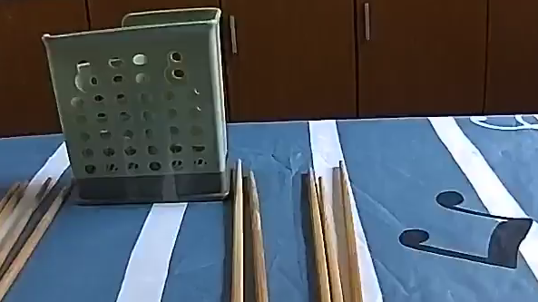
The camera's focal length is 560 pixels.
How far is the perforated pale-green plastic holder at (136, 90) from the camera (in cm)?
44.5
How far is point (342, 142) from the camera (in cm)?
53.8
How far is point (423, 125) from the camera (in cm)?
57.1
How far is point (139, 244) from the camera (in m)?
0.392
